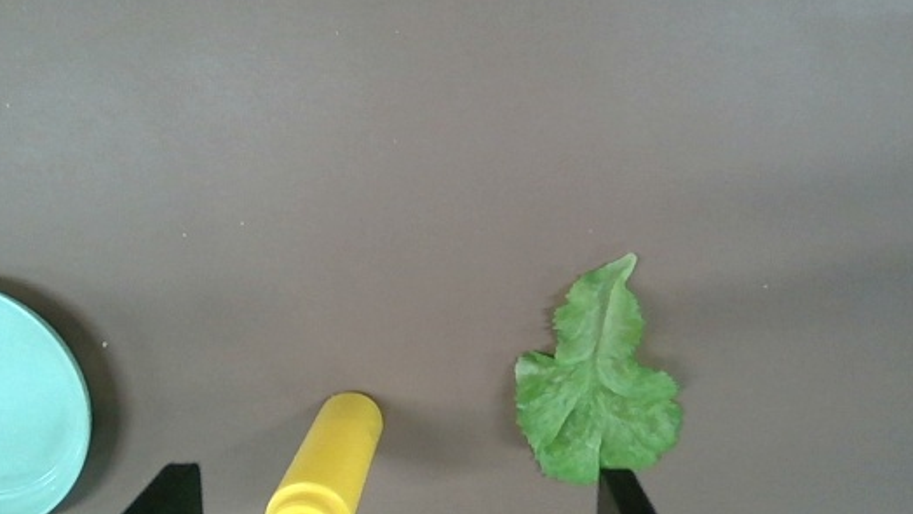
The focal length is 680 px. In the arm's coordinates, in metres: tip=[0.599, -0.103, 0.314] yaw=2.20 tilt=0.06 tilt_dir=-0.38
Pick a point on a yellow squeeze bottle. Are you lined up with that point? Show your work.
Yellow squeeze bottle: pixel (312, 506)
Spot straight below the gripper: (451, 258)
Offset right in the image ≈ -0.070 m
Offset up in the image ≈ -0.108 m
Image right, in the arm's axes = (cos(yaw), sin(yaw)) = (cos(2.20), sin(2.20)) = (-0.589, 0.808)
Image up, in the arm's axes = (-sin(yaw), cos(yaw)) = (-0.808, -0.589)
Move = offset right * image right + offset up * image up = -0.070 * (-0.589, 0.808) + (-0.108) * (-0.808, -0.589) = (0.128, 0.007) m
Goal = tip + move = (0.599, -0.103) + (0.128, 0.007) = (0.727, -0.096) m
Length of the move = sqrt(0.128^2 + 0.007^2) = 0.128 m
Lined up (within 0.02 m)? 0.128 >= 0.02, so no
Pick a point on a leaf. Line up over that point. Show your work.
Leaf: pixel (595, 410)
Spot straight below the gripper: (451, 258)
Offset right in the image ≈ 0.100 m
Offset up in the image ≈ -0.109 m
Image right, in the arm's axes = (cos(yaw), sin(yaw)) = (cos(2.20), sin(2.20)) = (-0.589, 0.808)
Image up, in the arm's axes = (-sin(yaw), cos(yaw)) = (-0.808, -0.589)
Move = offset right * image right + offset up * image up = 0.100 * (-0.589, 0.808) + (-0.109) * (-0.808, -0.589) = (0.029, 0.145) m
Goal = tip + move = (0.599, -0.103) + (0.029, 0.145) = (0.628, 0.042) m
Length of the move = sqrt(0.029^2 + 0.145^2) = 0.148 m
Already lined up (within 0.02 m)? 0.148 >= 0.02, so no
